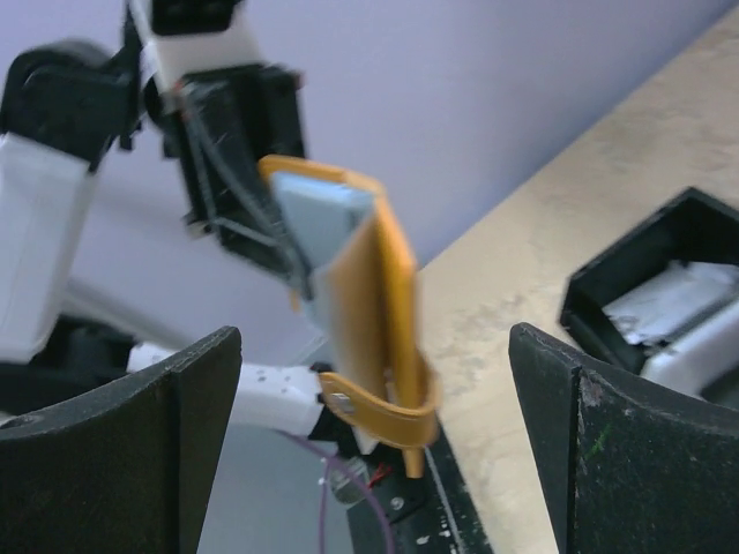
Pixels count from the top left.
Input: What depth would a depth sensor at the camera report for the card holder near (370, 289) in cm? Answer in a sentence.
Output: Relative to the camera, the card holder near (370, 289) sits at a depth of 18.0 cm.
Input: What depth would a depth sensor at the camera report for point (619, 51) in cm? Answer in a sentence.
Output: Relative to the camera, point (619, 51) sits at a depth of 65.6 cm.
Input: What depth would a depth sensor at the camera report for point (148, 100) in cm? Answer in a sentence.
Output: Relative to the camera, point (148, 100) sits at a depth of 29.0 cm.
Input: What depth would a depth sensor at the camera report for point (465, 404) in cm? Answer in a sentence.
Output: Relative to the camera, point (465, 404) sits at a depth of 56.0 cm.
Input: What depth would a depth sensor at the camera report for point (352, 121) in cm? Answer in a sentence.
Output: Relative to the camera, point (352, 121) sits at a depth of 63.6 cm.
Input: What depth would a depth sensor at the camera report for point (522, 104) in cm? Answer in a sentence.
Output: Relative to the camera, point (522, 104) sits at a depth of 67.2 cm.
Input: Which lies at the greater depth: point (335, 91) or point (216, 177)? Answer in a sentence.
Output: Comparing point (216, 177) and point (335, 91), the more distant object is point (335, 91).
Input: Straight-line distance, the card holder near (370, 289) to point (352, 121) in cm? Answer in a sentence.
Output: The 3D distance between the card holder near (370, 289) and point (352, 121) comes to 51.1 cm.
